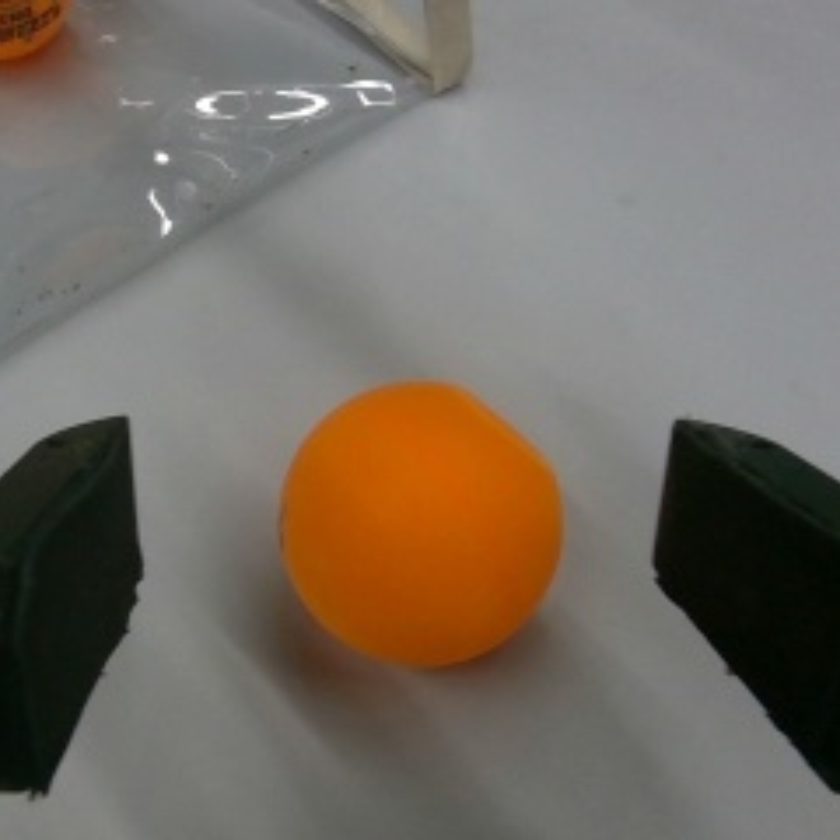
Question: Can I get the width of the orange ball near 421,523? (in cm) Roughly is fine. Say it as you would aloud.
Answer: Four centimetres

